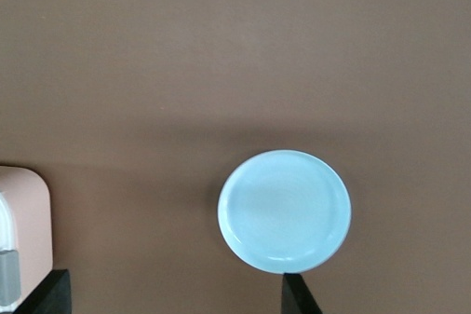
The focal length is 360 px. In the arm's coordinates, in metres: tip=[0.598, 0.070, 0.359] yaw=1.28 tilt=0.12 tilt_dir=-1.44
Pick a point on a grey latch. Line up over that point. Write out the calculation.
Grey latch: at (1, 265)
Going straight down, the gripper lands at: (220, 149)
Error right in the image ≈ -0.241 m
Error up in the image ≈ -0.106 m
Image right, in the arm's axes = (cos(yaw), sin(yaw)) = (cos(1.28), sin(1.28)) = (0.287, 0.958)
Image up, in the arm's axes = (-sin(yaw), cos(yaw)) = (-0.958, 0.287)
Move = error right × image right + error up × image up = -0.241 × (0.287, 0.958) + (-0.106) × (-0.958, 0.287) = (0.032, -0.261) m
Target = tip + move = (0.598, 0.070) + (0.032, -0.261) = (0.630, -0.191) m
Length of the move = √(0.032² + (-0.261)²) = 0.263 m
Already lined up (within 0.02 m)? 0.263 ≥ 0.02, so no
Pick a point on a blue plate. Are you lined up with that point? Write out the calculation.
Blue plate: at (285, 211)
Going straight down, the gripper lands at: (220, 149)
Error right in the image ≈ 0.092 m
Error up in the image ≈ -0.089 m
Image right, in the arm's axes = (cos(yaw), sin(yaw)) = (cos(1.28), sin(1.28)) = (0.287, 0.958)
Image up, in the arm's axes = (-sin(yaw), cos(yaw)) = (-0.958, 0.287)
Move = error right × image right + error up × image up = 0.092 × (0.287, 0.958) + (-0.089) × (-0.958, 0.287) = (0.112, 0.063) m
Target = tip + move = (0.598, 0.070) + (0.112, 0.063) = (0.710, 0.133) m
Length of the move = √(0.112² + 0.063²) = 0.129 m
Lined up (within 0.02 m)? 0.129 ≥ 0.02, so no
